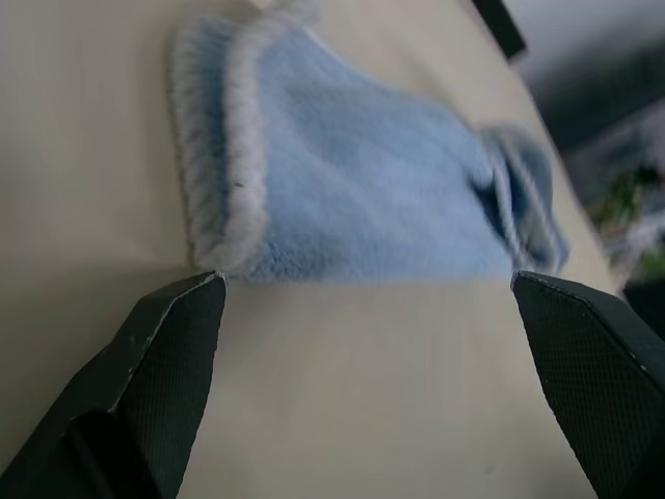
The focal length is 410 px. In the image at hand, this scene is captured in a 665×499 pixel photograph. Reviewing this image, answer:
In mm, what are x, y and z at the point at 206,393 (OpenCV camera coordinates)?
(-26, 29, 84)

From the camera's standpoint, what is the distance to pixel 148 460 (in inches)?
2.41

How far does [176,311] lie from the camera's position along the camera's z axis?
0.072 m

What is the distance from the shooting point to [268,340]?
0.355 ft

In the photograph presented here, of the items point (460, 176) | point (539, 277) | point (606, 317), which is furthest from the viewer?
point (460, 176)

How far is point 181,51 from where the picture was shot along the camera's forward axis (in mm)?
117

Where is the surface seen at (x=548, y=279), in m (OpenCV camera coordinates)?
(0.049, 0.006, 0.092)

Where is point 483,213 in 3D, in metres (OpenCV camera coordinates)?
(0.086, -0.021, 0.232)

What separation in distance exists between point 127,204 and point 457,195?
0.158 metres

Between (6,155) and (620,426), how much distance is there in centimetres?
12.3

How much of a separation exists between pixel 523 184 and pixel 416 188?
126mm

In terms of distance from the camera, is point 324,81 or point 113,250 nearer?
point 113,250

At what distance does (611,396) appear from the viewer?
0.215 feet

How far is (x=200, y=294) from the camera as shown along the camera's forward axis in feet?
0.269

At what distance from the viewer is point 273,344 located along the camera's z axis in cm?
10.9

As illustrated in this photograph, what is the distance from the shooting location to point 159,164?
10.5 centimetres

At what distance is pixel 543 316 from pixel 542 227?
210mm

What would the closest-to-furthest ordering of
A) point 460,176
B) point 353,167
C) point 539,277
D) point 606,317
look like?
1. point 606,317
2. point 539,277
3. point 353,167
4. point 460,176

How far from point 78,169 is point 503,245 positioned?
221 mm

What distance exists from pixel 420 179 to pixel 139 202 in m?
0.126

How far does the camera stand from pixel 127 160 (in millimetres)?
100

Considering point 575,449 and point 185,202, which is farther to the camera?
point 185,202

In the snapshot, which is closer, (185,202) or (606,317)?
(606,317)
